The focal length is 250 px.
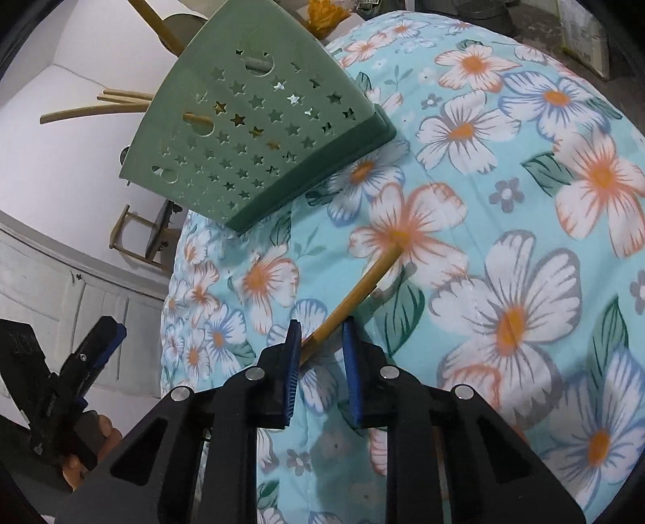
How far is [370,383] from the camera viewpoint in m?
0.075

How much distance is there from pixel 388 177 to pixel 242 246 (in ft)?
0.476

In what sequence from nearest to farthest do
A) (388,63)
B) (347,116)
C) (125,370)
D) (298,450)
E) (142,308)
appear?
(298,450) → (347,116) → (388,63) → (125,370) → (142,308)

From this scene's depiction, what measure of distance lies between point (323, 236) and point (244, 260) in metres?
0.087

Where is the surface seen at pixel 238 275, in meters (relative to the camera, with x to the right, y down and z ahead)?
(-0.071, 0.007, 0.209)

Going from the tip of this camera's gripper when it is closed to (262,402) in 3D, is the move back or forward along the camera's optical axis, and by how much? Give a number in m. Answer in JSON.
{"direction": "back", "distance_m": 0.060}

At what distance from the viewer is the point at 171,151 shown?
0.487 ft

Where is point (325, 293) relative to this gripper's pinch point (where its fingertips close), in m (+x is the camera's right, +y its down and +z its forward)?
(0.003, -0.021, 0.013)

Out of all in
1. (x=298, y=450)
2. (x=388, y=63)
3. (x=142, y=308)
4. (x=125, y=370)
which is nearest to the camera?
(x=298, y=450)

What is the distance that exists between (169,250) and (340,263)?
1851 millimetres

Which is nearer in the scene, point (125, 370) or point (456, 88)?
point (456, 88)

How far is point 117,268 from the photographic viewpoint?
1312 millimetres

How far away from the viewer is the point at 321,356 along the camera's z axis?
0.129 meters

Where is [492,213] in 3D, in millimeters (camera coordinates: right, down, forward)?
(78, -24, 91)

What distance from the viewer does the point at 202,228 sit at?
0.974 feet

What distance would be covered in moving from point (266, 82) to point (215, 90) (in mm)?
33

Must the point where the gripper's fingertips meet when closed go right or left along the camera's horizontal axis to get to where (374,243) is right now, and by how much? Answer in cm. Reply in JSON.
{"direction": "right", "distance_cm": 2.9}

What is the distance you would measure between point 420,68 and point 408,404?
8.78 inches

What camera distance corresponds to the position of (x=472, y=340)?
8.3 centimetres

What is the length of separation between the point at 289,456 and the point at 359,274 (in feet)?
0.384

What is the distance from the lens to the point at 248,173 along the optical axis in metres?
0.182

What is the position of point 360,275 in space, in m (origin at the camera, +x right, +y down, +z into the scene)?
(0.022, 0.005, 0.132)

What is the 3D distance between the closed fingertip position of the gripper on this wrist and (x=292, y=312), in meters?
0.031

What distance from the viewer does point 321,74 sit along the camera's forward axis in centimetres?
11.5

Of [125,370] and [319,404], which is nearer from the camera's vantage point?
[319,404]

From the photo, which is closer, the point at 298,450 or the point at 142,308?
the point at 298,450

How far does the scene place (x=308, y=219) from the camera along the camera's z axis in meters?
0.174
